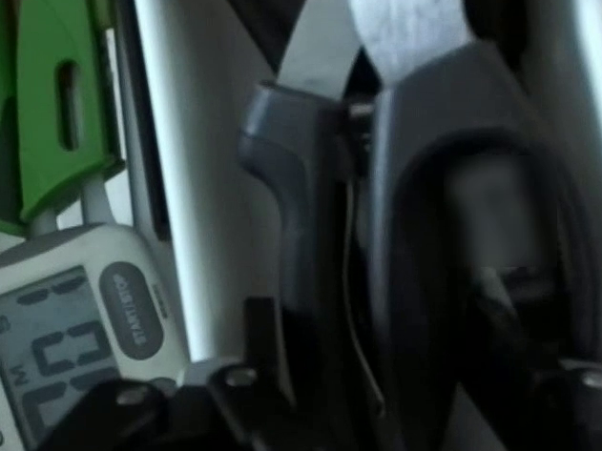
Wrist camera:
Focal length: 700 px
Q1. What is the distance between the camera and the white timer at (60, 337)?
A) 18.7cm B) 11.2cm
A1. A)

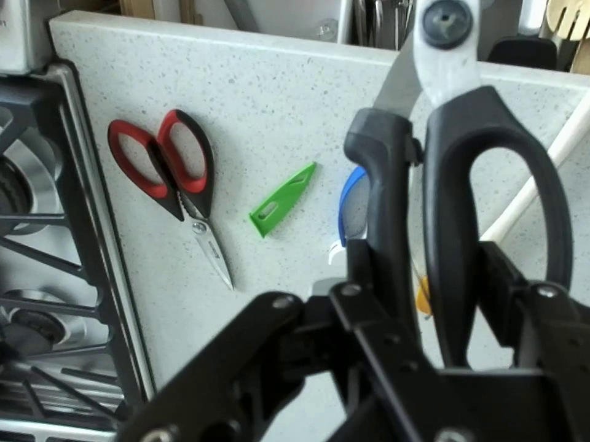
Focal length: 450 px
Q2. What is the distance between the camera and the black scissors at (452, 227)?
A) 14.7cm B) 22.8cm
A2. A)

